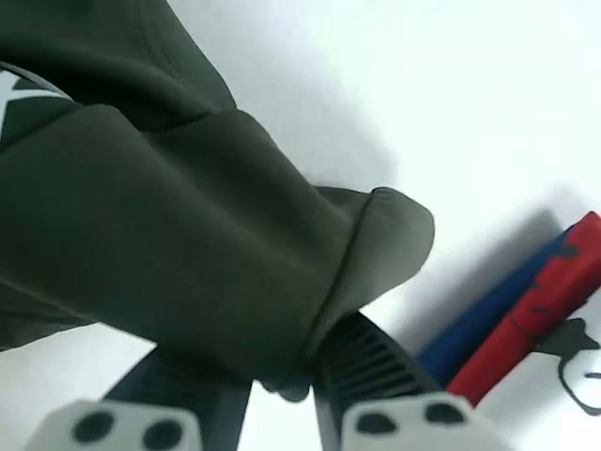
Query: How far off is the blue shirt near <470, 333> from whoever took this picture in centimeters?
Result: Roughly 21.8 cm
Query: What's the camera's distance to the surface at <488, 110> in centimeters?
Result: Roughly 21.1 cm
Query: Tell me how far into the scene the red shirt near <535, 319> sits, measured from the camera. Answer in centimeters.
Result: Roughly 19.1 cm
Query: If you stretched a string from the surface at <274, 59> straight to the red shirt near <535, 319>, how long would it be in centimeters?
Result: Roughly 16.7 cm
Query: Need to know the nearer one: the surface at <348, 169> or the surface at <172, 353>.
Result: The surface at <172, 353>
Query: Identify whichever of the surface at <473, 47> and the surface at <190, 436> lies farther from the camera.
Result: The surface at <473, 47>
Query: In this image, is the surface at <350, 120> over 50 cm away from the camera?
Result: No
